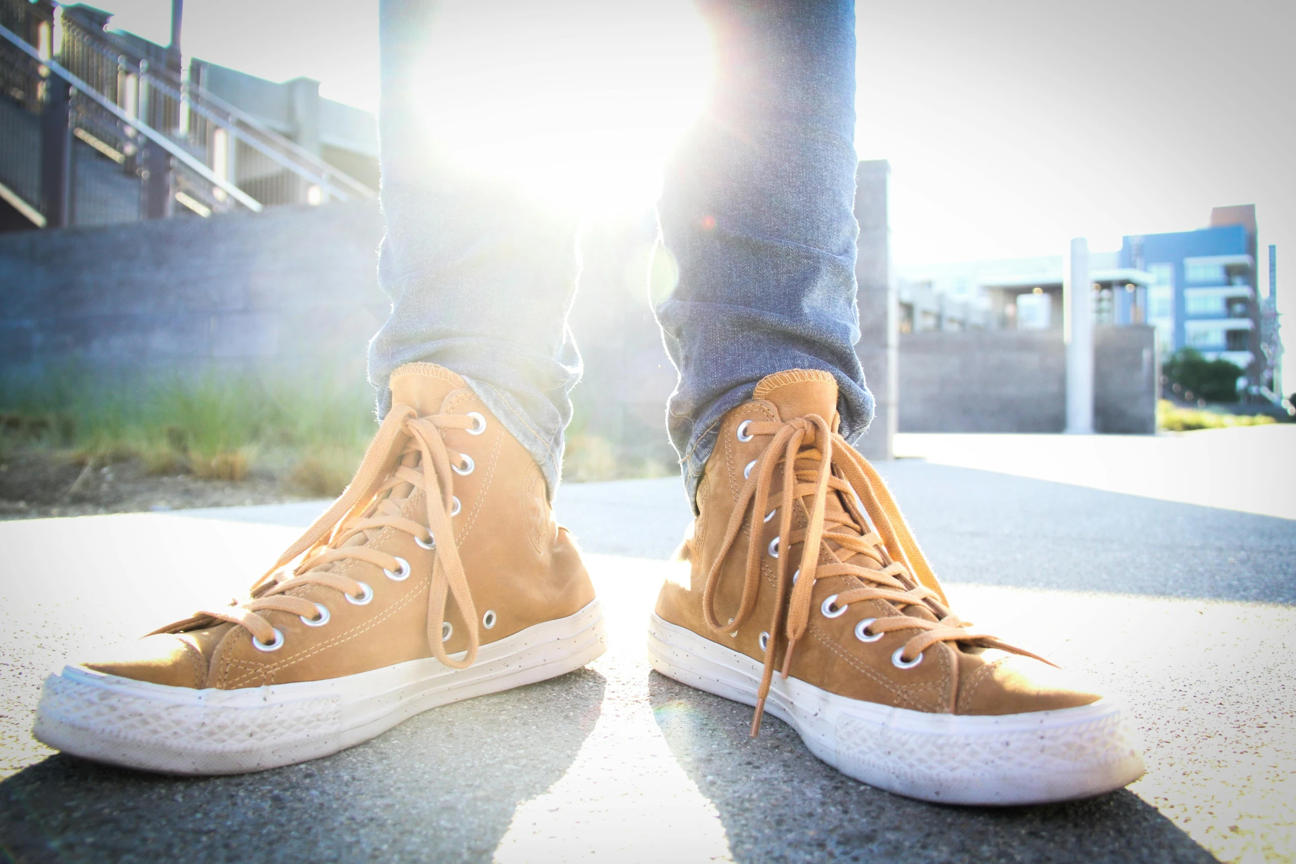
(1) Which lies at a shorter distance from the camera: the surface at (737, 157) or the tan suede sneaker near (358, 612)? Reply in plain English.
Solution: The tan suede sneaker near (358, 612) is in front.
(2) Is it the rolled jean cuff near (715, 413) or the white rubber sole near (289, 709) that's farther from the camera? Reply in plain English.
Solution: It would be the rolled jean cuff.
(3) camera to the shoe toe cap near (1019, 688) longer than camera to the surface at (822, 653)? Yes or no?
Solution: No
